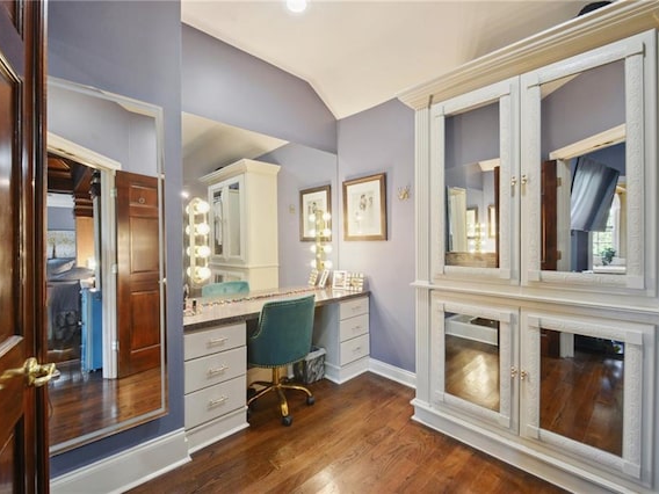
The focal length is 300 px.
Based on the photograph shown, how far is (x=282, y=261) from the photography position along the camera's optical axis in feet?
9.50

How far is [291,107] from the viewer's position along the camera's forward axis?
9.26ft

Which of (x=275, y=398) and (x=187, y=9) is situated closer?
(x=187, y=9)

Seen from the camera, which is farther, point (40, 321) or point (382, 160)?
point (382, 160)

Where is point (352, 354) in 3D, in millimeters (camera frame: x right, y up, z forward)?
(211, -1013, 2884)

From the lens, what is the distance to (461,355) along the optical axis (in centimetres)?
199

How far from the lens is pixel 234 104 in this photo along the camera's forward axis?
2.41 meters

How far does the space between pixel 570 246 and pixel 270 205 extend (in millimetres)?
2193

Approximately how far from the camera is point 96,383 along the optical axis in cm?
155

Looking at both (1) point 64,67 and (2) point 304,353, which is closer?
(1) point 64,67

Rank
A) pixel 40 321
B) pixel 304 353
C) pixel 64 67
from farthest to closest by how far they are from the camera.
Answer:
pixel 304 353 > pixel 64 67 > pixel 40 321

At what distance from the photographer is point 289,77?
2793mm

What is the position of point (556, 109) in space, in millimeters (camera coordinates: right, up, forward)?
(1192, 724, 1626)

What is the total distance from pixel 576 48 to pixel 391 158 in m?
1.44

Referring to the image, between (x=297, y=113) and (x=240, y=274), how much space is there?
1.59 m

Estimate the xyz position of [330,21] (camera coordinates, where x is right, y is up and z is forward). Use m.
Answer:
(0.00, 1.66, 2.24)

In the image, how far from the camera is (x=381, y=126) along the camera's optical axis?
2857mm

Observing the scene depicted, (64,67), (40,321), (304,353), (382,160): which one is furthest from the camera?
(382,160)

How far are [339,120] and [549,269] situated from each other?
7.80ft

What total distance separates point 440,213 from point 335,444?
1640 mm

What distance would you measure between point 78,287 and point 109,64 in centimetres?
114

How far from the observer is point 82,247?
1.47 meters

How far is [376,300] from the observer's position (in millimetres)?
2969
